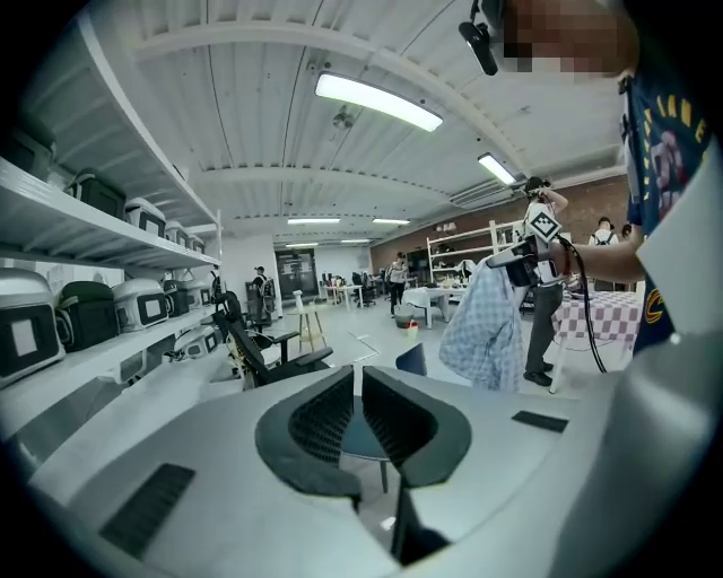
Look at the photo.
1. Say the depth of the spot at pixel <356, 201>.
Depth: 3.98m.
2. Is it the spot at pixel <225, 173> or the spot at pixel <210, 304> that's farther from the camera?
the spot at pixel <225, 173>
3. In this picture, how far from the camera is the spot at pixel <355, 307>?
It's roughly 5.75m from the lens.
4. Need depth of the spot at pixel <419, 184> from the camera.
About 3.33m.
